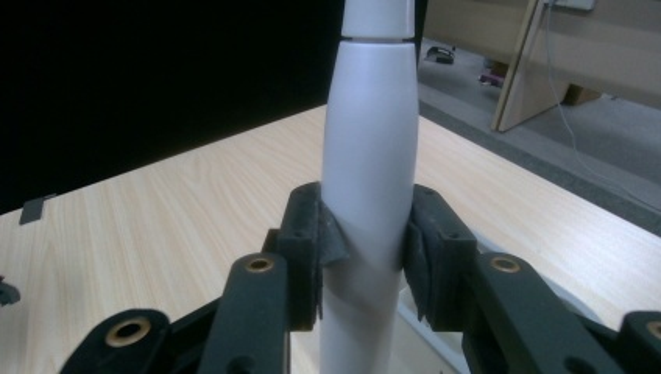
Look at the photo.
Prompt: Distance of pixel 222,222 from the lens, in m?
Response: 0.4 m

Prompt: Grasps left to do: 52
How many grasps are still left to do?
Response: There are 52 grasps left to do.

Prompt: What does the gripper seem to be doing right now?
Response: It is holding a smooth, pale cylindrical object upright between its two dark fingers above a table.

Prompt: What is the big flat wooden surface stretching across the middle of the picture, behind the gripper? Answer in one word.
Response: Table

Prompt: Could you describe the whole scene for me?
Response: Two black gripper fingers with brass-coloured fittings are pinching a smooth, whitish cylindrical object over a light wood-grain table. Part of a pale, curved-edged item sits on the table behind the right finger. A black area fills the upper left, while a grey floor, beige panels and a thin cable can be seen at the upper right.

